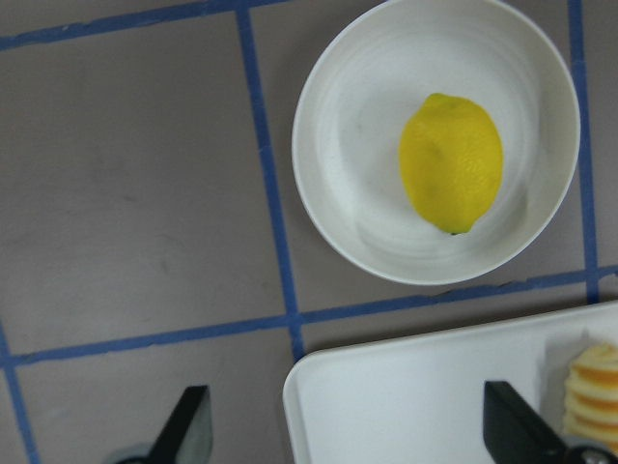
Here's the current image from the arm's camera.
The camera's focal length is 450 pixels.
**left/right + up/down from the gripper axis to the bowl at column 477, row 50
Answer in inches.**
right by 4.1 inches, up by 6.7 inches

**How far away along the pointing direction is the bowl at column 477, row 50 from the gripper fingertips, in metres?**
0.175 metres

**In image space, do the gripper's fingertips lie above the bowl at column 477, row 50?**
no

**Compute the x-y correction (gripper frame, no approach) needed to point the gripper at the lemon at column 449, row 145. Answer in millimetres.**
right by 71 millimetres, up by 99 millimetres

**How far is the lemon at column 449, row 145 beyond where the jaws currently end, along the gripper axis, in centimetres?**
12.4 centimetres

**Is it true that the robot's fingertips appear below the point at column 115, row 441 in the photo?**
no

